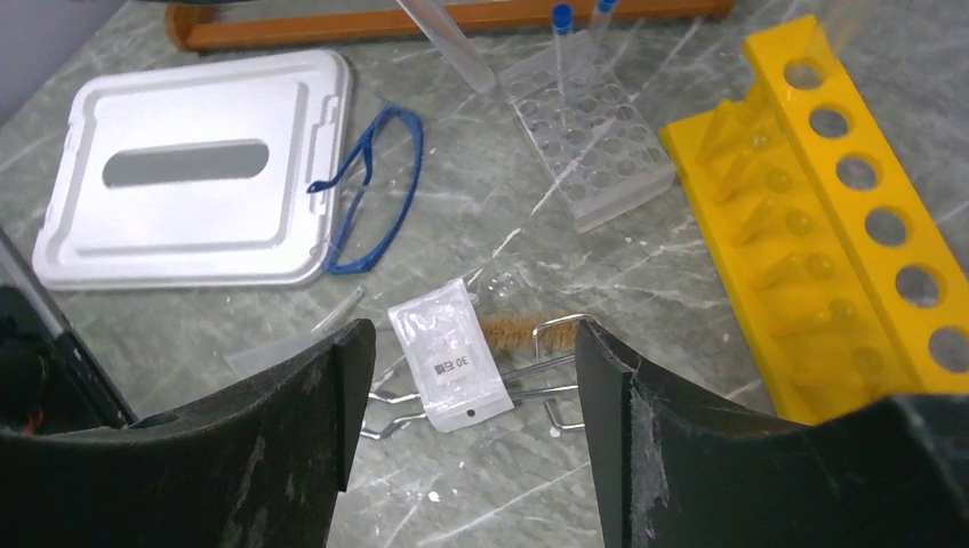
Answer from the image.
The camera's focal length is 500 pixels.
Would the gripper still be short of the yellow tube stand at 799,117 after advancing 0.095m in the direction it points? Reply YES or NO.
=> YES
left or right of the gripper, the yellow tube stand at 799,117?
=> right
